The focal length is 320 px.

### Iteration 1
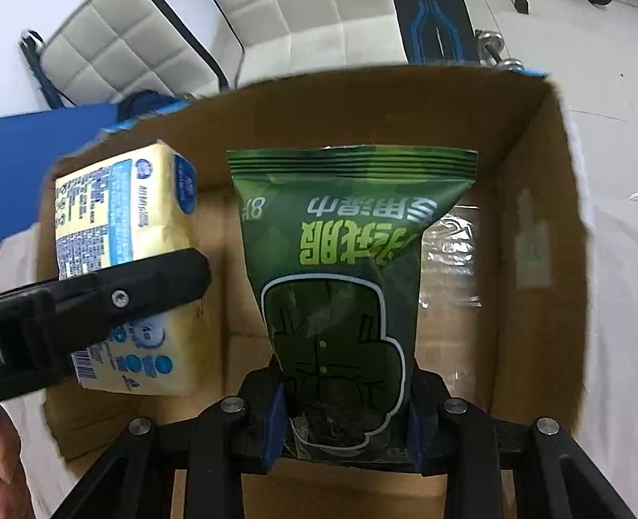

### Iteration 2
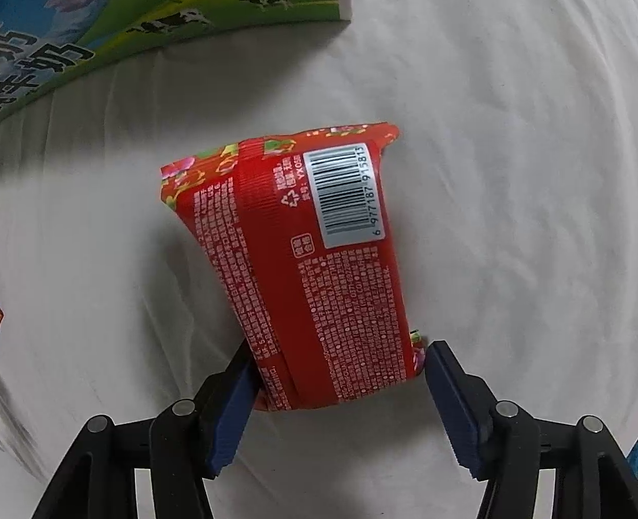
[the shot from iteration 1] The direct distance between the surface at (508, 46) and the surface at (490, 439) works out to 51 in.

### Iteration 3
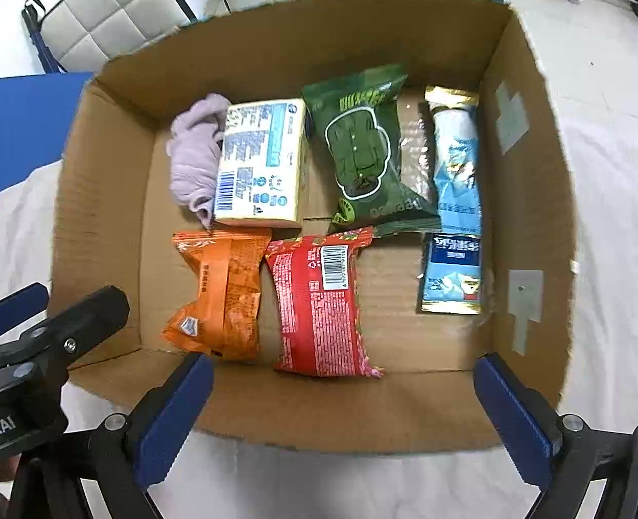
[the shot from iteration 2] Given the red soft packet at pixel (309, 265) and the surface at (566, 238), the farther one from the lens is the surface at (566, 238).
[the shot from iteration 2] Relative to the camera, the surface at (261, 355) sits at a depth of 3 in.
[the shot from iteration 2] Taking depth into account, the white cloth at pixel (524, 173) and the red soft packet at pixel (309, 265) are 4 in apart.
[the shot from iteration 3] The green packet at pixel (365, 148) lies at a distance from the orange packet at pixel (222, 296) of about 5 in.
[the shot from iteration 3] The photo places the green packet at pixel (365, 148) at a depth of 7 in.
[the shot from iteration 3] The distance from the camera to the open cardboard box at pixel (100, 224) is 9 in.
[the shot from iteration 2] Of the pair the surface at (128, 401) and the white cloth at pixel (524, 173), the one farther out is the surface at (128, 401).
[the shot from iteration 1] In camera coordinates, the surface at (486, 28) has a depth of 33 in.
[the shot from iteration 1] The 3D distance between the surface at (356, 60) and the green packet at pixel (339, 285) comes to 25 in.
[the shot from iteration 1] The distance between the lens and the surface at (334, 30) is 22 in.
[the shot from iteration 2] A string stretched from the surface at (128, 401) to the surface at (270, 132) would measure 7 in.
